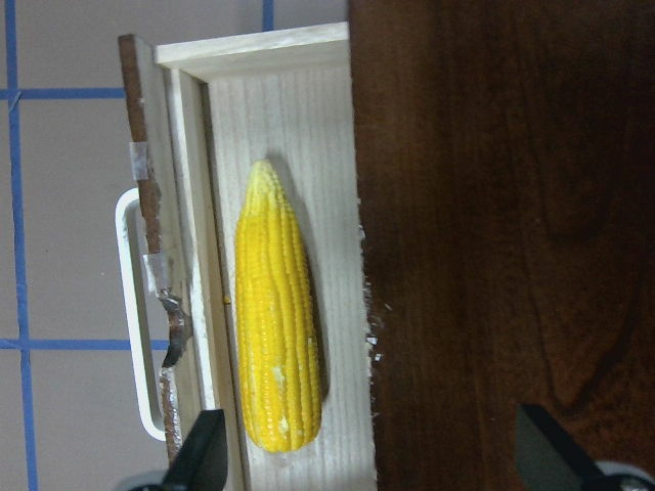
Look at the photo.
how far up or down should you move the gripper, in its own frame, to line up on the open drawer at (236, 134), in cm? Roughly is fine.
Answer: The gripper's vertical error to the open drawer at (236, 134), expressed in its own frame, is 12 cm up.
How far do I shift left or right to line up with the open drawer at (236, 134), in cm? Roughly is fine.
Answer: The left-right offset of the open drawer at (236, 134) with respect to the end effector is 8 cm left.
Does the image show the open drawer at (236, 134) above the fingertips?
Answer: Yes.
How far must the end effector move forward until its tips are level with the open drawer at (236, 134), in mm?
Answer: Counting only the direction the gripper points, the open drawer at (236, 134) is ahead of the jaw tips by 182 mm.
